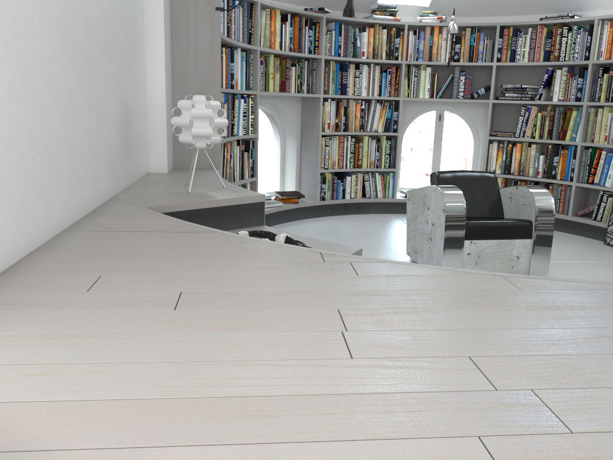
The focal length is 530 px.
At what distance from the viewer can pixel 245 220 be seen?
287 centimetres

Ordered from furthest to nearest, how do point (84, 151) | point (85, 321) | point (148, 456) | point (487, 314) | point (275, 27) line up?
1. point (275, 27)
2. point (84, 151)
3. point (487, 314)
4. point (85, 321)
5. point (148, 456)

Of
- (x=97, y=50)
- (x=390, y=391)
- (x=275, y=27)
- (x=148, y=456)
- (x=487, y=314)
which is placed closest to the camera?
(x=148, y=456)

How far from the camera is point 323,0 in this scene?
547cm

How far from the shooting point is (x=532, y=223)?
12.1ft

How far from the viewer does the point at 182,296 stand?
54.3 inches

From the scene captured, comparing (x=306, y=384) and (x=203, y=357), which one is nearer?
(x=306, y=384)

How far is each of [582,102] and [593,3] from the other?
985 mm

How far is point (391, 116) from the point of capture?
584cm

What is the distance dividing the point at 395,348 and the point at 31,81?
4.66ft

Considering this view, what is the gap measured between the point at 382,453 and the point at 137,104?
2.94 m

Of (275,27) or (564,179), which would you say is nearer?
(275,27)

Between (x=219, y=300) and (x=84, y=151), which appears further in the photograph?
(x=84, y=151)

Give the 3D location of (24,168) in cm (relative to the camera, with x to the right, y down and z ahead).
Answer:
(-89, -14, 167)

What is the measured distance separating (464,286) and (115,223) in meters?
1.39

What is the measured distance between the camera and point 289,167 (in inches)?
230

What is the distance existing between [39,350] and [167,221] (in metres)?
1.17

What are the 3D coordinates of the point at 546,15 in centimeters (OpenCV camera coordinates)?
(248, -205, 550)

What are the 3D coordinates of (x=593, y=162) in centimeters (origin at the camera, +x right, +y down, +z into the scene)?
(277, -50, 513)

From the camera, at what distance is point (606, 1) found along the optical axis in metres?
5.04

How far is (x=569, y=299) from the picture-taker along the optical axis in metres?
1.45

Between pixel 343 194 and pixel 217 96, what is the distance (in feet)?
7.67

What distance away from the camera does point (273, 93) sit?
16.2 ft
